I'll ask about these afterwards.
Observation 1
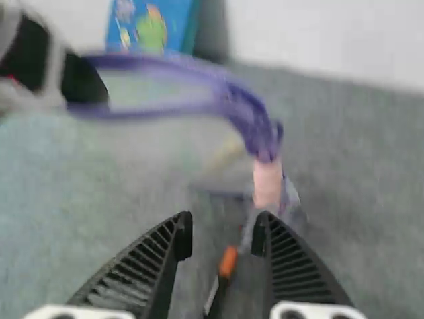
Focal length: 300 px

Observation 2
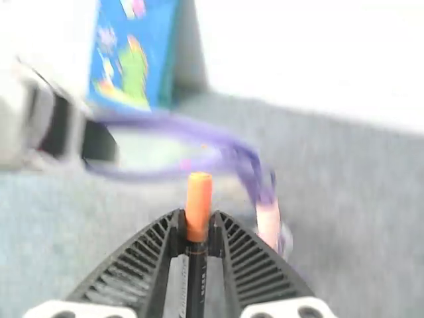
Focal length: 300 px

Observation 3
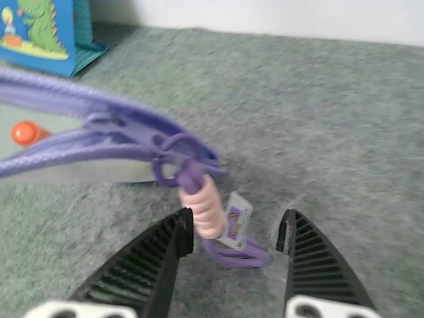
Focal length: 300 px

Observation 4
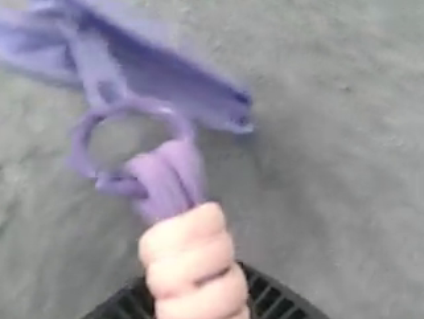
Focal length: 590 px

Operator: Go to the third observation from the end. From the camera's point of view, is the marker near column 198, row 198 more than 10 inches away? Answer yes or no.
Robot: No.
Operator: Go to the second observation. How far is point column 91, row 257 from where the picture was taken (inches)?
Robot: 14 inches.
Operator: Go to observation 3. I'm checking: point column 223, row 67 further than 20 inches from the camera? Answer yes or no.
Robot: No.
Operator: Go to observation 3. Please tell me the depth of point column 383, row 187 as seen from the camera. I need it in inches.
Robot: 10 inches.
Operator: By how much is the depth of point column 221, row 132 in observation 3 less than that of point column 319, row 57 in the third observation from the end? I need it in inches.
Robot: 5 inches.
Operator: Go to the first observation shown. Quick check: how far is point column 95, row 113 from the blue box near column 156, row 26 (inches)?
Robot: 15 inches.
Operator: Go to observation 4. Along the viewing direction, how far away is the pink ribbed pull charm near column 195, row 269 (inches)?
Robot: 4 inches.
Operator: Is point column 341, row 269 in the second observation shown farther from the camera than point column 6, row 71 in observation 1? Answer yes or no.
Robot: Yes.
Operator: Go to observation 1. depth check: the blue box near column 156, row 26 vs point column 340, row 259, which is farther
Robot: The blue box near column 156, row 26.
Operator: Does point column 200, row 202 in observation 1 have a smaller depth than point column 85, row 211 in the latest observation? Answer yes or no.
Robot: No.
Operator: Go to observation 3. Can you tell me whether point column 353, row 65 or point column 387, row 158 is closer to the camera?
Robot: Point column 387, row 158.
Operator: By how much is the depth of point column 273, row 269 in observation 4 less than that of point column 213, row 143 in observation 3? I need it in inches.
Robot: 2 inches.
